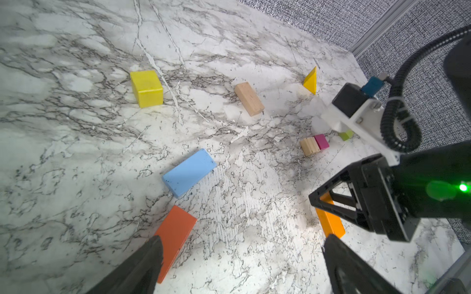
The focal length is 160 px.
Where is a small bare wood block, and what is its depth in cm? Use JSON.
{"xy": [244, 91], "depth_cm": 29.8}
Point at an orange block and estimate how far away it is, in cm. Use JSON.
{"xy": [174, 230], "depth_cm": 17.0}
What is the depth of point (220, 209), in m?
0.21
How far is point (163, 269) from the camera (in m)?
0.15
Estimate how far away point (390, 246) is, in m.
0.32
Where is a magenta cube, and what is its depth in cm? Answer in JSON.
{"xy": [321, 140], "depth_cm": 33.6}
